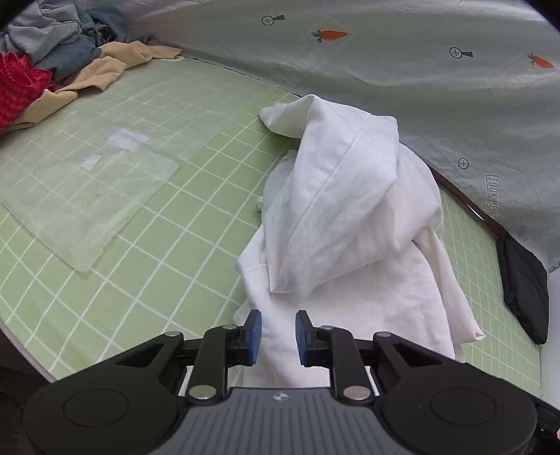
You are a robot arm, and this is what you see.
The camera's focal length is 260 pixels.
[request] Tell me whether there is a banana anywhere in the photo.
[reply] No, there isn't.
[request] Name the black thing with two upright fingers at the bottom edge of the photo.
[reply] A robot gripper
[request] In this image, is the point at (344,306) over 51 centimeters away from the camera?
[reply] no
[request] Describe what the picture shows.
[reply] A black gripper is in front of a crumpled white cloth on a green checked surface, with a clear sheet and a pile of coloured fabrics to the left and a pale carrot-print cloth at the upper right.
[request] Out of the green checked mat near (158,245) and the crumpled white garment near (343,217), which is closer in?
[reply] The crumpled white garment, I think.
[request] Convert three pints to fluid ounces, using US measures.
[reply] 48 fluid ounces
